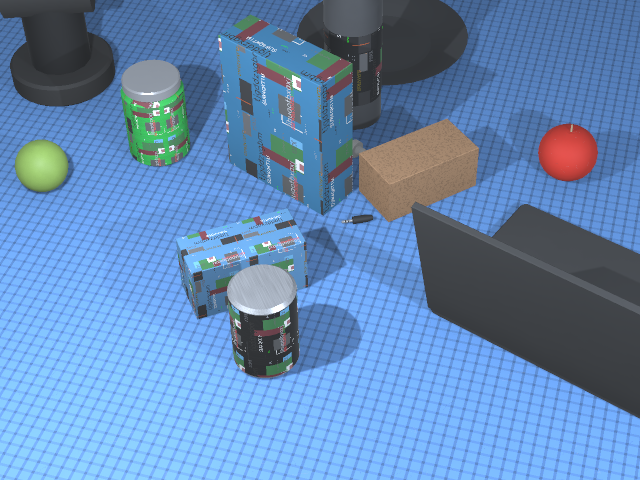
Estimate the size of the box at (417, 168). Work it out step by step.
Real size ≈ 15.2 cm
Edge pixels: (362, 192), (474, 145)
Apparent size = √((474 − 362)² + (192 − 145)²) = 121 px
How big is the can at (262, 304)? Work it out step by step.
Real size ≈ 12.6 cm
Edge pixels: (260, 265), (267, 377)
Apparent size = √((267 − 260)² + (377 − 265)²) = 112 px
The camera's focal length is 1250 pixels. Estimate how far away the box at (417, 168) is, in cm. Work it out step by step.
Depth = focal length × real size ÷ apparent size = 1250 × 15.2 ÷ 121 = 157.0 cm
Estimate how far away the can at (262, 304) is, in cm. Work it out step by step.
Depth = focal length × real size ÷ apparent size = 1250 × 12.6 ÷ 112 = 140.6 cm
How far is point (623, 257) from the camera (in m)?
1.48
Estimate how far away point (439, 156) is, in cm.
153.6
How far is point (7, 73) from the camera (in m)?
1.78
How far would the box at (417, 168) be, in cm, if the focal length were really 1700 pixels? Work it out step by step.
Depth = focal length × real size ÷ apparent size = 1700 × 15.2 ÷ 121 = 213.6 cm
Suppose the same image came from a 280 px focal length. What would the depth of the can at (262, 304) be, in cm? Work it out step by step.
Depth = focal length × real size ÷ apparent size = 280 × 12.6 ÷ 112 = 31.5 cm
